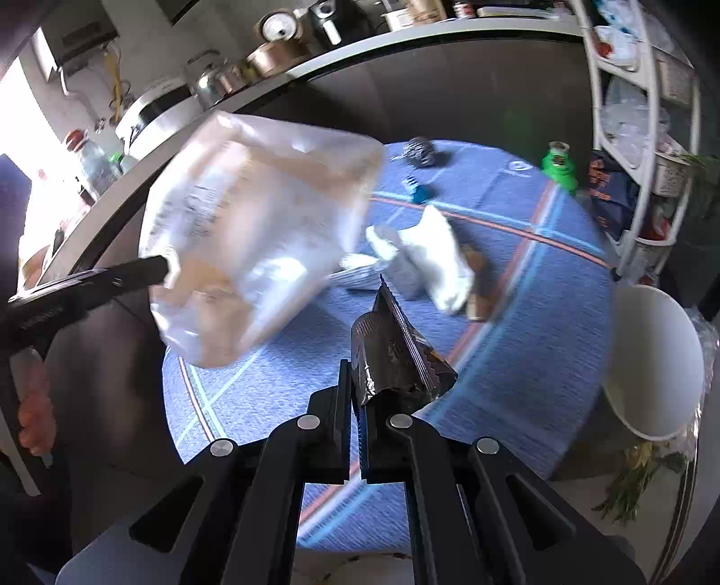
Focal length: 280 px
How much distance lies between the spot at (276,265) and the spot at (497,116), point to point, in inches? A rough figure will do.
44 in
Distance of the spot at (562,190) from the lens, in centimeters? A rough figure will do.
23 cm
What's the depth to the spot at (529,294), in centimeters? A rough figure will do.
18 cm
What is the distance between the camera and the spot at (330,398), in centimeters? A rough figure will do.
9 cm
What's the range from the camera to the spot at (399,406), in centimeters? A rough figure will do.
9 cm
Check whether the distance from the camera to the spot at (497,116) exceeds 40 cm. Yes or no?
yes
